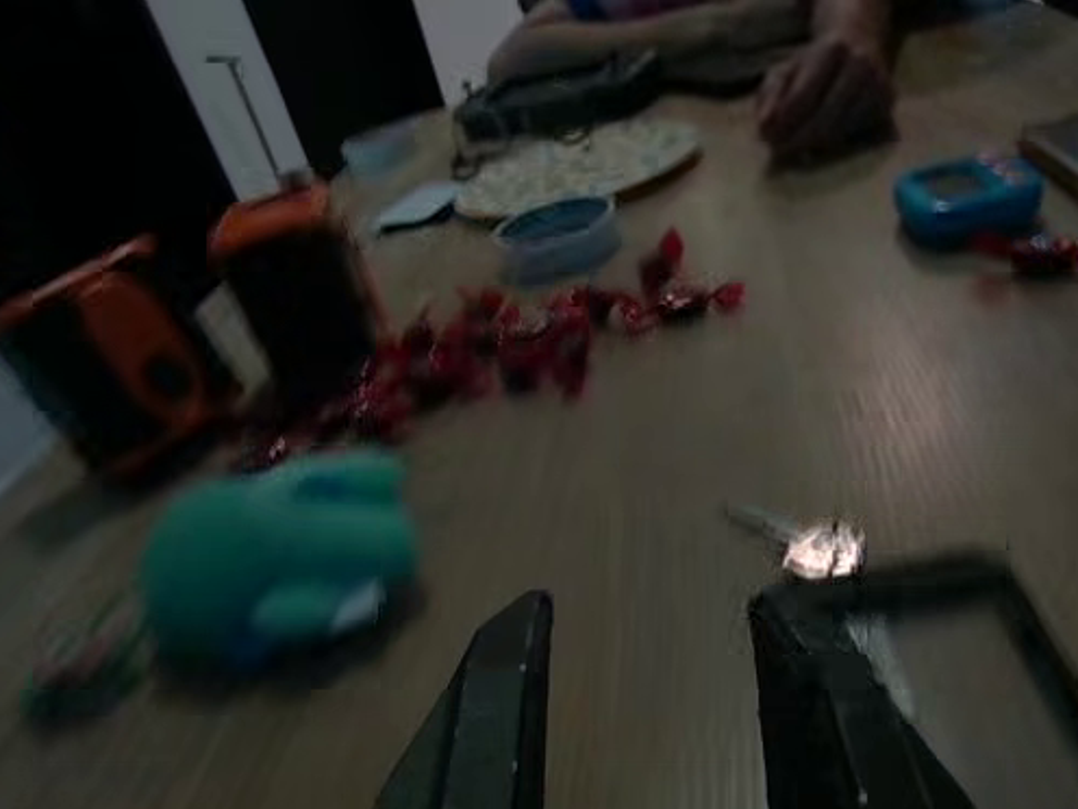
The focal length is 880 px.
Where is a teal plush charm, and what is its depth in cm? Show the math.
Position in the image: (277, 559)
Edge pixels: (144, 597), (411, 527)
Apparent span = √((411 − 144)² + (597 − 527)²) = 276 px
Real span ≈ 8.9 cm
Depth = focal length × real span / apparent span = 880 × 8.9 / 276 = 28.4 cm
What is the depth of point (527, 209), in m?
0.614
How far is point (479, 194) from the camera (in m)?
0.671
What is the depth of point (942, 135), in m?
0.542
